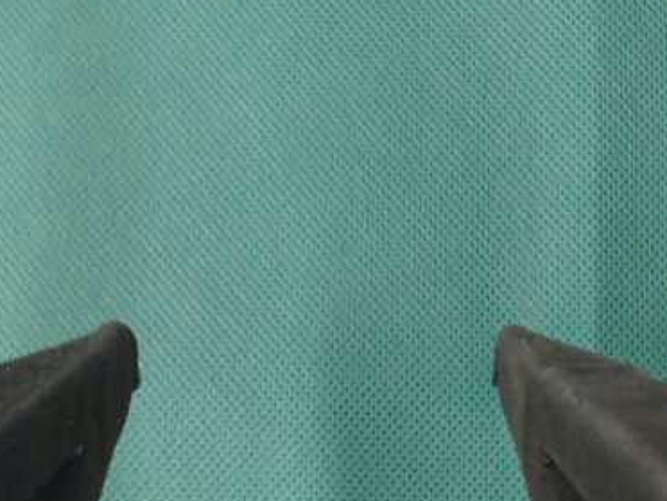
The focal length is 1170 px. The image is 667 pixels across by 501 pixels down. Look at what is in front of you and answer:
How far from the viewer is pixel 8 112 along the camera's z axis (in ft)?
0.730

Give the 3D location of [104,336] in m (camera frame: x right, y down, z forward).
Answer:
(-0.030, 0.011, 0.152)

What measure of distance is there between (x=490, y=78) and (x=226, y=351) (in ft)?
0.235

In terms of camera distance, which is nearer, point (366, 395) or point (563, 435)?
point (563, 435)

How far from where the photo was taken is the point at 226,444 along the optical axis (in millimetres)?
207

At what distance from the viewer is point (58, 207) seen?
0.218 metres

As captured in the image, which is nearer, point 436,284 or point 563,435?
point 563,435

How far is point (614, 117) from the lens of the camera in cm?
22.1

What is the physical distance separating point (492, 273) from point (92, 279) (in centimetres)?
7.4

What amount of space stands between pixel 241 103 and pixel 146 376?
0.054 meters

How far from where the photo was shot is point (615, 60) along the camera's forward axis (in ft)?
0.732

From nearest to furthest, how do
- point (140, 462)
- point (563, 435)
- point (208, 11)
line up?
point (563, 435) < point (140, 462) < point (208, 11)

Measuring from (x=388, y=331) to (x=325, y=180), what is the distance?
0.031m

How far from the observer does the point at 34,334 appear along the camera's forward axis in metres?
0.212

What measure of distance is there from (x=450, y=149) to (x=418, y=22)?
0.026 m

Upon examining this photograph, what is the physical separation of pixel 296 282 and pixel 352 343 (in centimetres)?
1.5

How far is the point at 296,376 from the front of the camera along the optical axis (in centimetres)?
21.0

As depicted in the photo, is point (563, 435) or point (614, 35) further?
point (614, 35)

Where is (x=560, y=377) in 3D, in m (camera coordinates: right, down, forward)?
(0.026, 0.015, 0.134)

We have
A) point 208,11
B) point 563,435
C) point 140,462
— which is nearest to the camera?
point 563,435

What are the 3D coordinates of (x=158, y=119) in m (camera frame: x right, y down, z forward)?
(-0.033, -0.025, 0.222)

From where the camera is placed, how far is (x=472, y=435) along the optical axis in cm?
20.7

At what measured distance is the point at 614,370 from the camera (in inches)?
5.09
